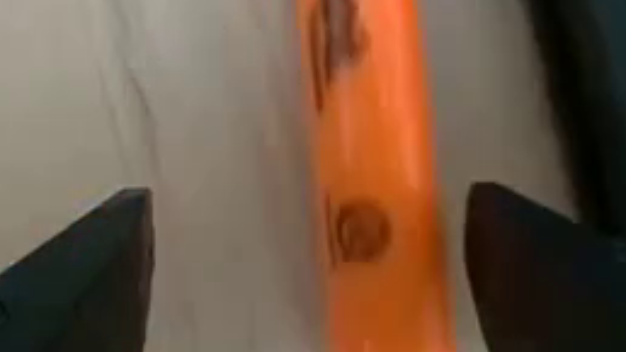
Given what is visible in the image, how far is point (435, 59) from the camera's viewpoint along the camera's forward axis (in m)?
0.130

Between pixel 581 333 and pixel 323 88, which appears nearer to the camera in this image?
pixel 581 333

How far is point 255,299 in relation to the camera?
0.130 meters

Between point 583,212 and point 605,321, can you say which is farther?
point 583,212

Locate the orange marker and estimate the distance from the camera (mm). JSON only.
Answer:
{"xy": [362, 40], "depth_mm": 115}

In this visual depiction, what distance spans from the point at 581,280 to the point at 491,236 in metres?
0.019

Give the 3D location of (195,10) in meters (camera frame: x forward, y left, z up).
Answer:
(0.124, 0.019, 0.027)

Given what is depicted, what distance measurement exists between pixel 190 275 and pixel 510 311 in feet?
0.173

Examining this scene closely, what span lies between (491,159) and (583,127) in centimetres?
1.5

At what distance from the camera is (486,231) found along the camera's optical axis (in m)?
0.102

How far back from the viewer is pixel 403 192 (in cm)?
11.8

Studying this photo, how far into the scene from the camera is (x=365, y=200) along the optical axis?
0.117 metres

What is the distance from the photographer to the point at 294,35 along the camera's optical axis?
127 millimetres

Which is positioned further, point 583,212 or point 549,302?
point 583,212

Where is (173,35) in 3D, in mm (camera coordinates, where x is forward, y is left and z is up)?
(124, 23, 23)

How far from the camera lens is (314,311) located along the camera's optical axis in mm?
131

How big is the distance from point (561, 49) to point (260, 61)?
0.161 ft

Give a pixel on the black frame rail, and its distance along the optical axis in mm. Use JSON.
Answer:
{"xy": [588, 6], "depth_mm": 121}

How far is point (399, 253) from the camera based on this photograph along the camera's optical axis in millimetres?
118
